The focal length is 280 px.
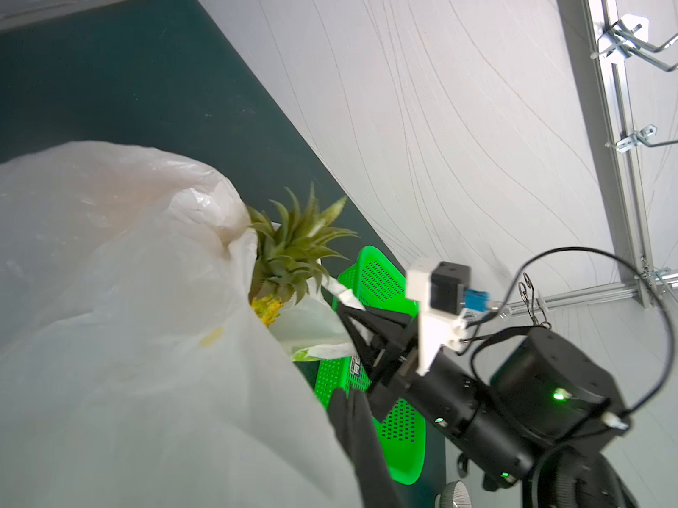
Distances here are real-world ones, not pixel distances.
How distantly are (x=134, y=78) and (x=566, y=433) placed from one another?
0.624 meters

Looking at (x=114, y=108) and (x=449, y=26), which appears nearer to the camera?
(x=114, y=108)

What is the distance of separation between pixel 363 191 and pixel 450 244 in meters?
0.307

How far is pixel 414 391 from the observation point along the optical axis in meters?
0.244

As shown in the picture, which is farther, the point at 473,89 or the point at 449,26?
the point at 473,89

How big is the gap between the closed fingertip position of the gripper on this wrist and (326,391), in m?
0.403

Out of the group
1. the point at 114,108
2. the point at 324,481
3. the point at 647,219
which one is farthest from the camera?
the point at 647,219

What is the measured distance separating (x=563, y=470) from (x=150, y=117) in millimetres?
586

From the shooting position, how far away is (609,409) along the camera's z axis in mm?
193

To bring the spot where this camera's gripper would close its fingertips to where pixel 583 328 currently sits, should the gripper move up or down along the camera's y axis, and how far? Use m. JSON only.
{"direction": "down", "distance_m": 0.156}

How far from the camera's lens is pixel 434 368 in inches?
9.65

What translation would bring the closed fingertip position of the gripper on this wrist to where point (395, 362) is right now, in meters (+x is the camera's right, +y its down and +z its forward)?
(0.049, 0.044, 0.164)

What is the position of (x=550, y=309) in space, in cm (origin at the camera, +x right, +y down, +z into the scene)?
(68.4, 16.6, 90.7)

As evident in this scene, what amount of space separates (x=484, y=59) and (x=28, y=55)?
26.35 inches

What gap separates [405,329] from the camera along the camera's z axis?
269 mm

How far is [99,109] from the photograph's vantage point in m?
0.370

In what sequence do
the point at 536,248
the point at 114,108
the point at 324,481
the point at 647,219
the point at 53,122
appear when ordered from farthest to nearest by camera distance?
the point at 536,248 > the point at 647,219 > the point at 114,108 > the point at 53,122 > the point at 324,481

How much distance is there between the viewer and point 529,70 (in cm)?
51.3

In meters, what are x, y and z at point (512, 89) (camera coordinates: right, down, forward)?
(0.342, -0.303, 0.541)

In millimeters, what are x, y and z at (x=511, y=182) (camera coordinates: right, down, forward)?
(421, -163, 677)

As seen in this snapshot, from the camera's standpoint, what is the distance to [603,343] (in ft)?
2.540

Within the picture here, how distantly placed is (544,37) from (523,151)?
8.11 inches

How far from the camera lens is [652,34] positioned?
0.409 meters

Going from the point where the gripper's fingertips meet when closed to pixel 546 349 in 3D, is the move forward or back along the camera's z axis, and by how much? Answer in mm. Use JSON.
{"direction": "forward", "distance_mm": 114}

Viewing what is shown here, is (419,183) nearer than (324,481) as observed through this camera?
No

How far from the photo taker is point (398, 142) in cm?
66.4

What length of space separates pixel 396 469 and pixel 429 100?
67.0cm
